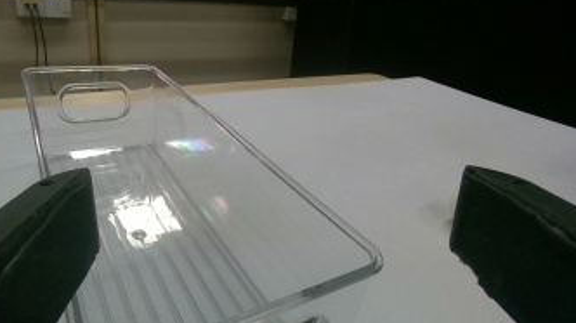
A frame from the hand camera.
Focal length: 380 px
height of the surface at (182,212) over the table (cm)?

0.0 centimeters

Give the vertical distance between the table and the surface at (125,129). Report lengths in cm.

1.6 centimeters

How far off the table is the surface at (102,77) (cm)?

6.2 centimeters

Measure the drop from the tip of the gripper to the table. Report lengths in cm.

10.1 centimeters

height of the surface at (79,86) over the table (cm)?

5.6 centimeters

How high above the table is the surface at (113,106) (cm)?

3.6 centimeters

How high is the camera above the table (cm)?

15.9 centimeters

